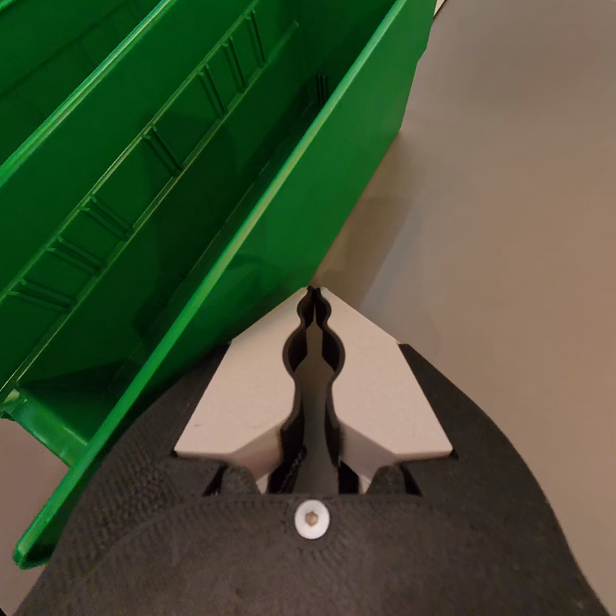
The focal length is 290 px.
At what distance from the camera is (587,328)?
0.521 ft

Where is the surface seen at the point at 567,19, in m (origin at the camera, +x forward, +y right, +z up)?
(0.239, 0.210, 0.233)

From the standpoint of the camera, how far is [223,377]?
82mm

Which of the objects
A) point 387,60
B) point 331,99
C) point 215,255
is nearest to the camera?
point 331,99

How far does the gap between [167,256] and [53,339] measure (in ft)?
0.230

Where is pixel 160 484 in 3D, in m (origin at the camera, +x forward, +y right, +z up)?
(0.057, -0.029, -0.035)

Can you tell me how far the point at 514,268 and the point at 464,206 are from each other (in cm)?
5.3

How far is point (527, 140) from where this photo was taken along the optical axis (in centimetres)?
20.6

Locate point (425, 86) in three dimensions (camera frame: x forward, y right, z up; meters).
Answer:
(0.237, 0.094, 0.176)

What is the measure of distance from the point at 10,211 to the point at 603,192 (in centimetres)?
31.2

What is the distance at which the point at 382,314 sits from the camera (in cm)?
18.0

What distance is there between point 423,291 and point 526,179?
4.25 inches

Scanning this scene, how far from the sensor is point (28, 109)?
0.182 metres

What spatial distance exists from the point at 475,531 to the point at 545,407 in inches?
5.60

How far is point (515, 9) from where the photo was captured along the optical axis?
0.251 metres

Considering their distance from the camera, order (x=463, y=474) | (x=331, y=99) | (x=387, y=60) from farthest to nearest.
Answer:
(x=387, y=60)
(x=331, y=99)
(x=463, y=474)

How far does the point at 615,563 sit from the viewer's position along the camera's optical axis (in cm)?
12.4

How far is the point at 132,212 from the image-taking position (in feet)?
0.507

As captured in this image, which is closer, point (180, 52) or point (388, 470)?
point (388, 470)

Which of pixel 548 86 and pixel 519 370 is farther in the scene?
pixel 548 86

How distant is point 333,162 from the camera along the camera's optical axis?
12.8cm

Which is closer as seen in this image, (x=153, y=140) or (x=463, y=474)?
(x=463, y=474)

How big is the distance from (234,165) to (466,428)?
197 millimetres
